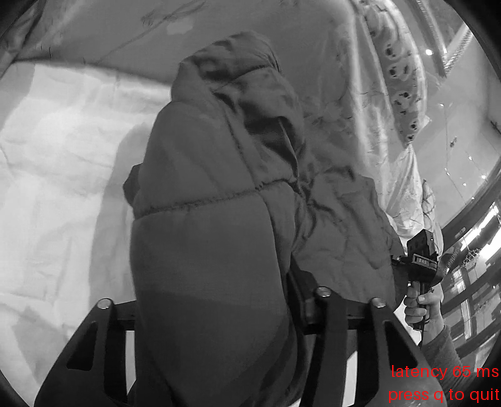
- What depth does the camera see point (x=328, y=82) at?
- Estimated at 24.4 cm.
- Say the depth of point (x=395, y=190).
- Roughly 63.1 cm from the viewpoint.
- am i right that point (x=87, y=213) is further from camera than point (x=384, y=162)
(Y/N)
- N.
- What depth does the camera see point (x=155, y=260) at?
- The depth is 6.5 cm.
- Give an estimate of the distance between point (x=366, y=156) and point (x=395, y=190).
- Just about 42.3 cm.
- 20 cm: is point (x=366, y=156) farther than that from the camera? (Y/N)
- Y.
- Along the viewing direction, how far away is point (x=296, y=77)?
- 24.0 cm from the camera.
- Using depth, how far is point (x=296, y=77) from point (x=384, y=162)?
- Just about 44.0 cm.
